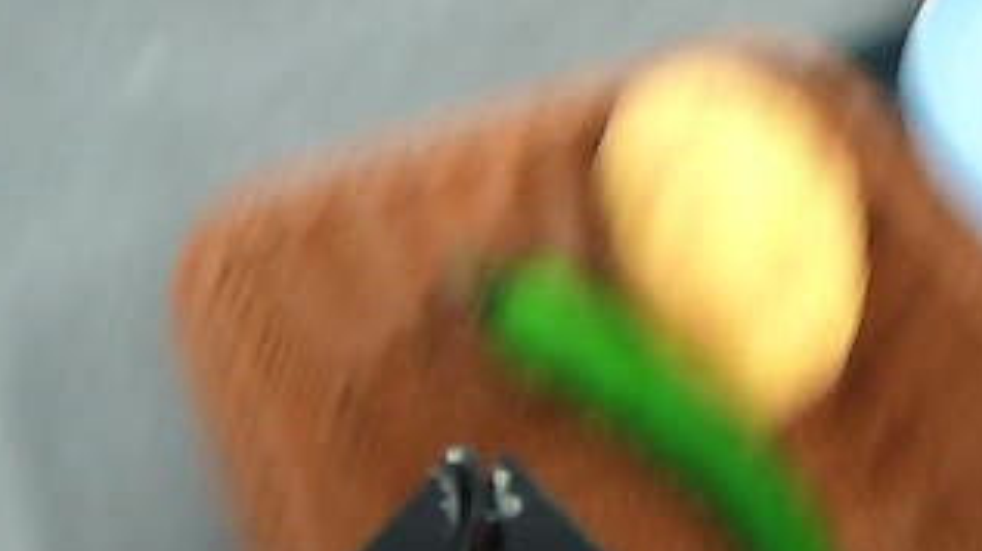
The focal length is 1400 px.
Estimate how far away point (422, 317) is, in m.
0.405
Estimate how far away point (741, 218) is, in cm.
34.7
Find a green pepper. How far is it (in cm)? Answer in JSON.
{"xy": [562, 329], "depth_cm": 36.4}
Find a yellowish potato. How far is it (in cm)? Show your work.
Location: (726, 187)
Opposite edges: (632, 80), (844, 362)
Apparent size = sqrt((844 - 632)^2 + (362 - 80)^2) = 353 px
Physical size: about 9.2 cm
Depth = focal length * physical size / apparent size = 1400 * 9.2 / 353 = 36.5 cm
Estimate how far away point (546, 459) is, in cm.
37.7
